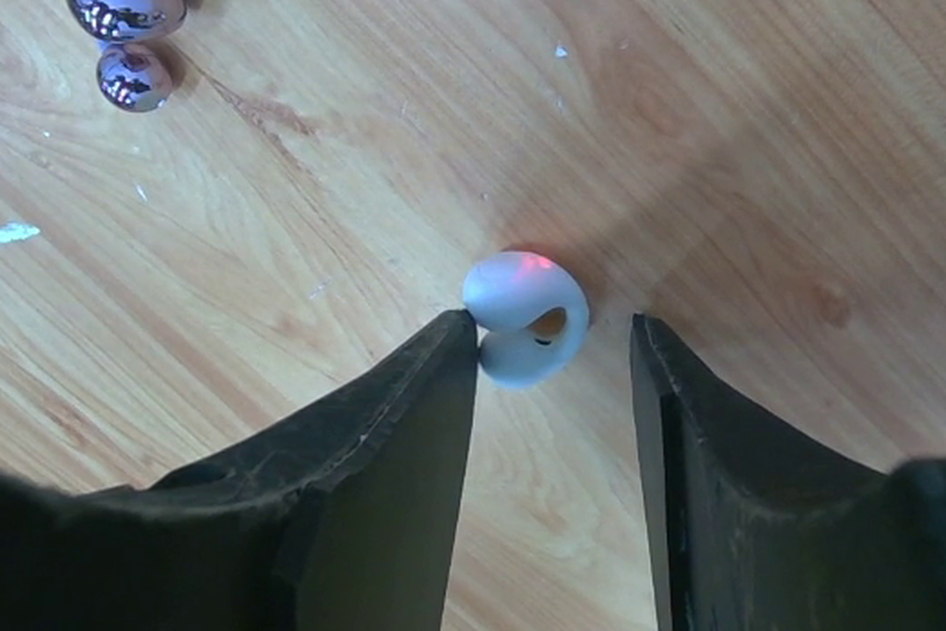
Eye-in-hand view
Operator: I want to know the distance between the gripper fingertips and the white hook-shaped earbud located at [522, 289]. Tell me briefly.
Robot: The distance from the fingertips to the white hook-shaped earbud located at [522, 289] is 11mm.
